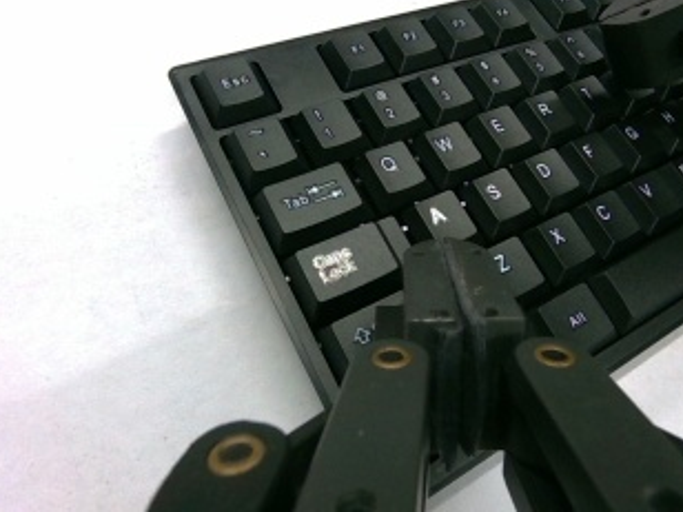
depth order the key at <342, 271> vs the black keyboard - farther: black keyboard
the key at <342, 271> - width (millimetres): 18
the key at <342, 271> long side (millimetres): 25
